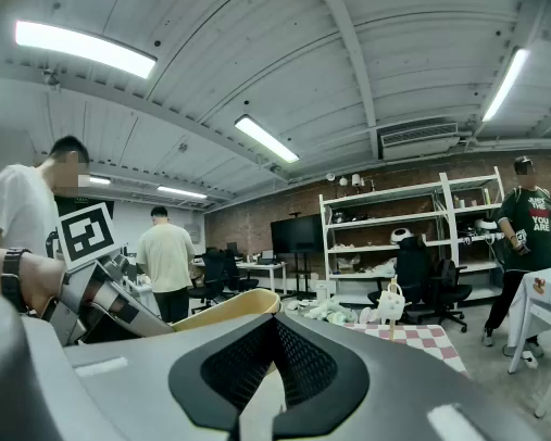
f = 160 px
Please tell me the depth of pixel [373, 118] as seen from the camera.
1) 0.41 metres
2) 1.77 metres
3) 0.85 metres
2
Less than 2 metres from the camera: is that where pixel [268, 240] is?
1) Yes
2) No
2
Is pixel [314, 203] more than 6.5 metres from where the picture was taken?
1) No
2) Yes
1
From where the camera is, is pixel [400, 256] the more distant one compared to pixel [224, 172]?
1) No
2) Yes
1
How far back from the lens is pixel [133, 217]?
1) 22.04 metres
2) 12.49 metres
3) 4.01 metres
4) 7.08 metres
3
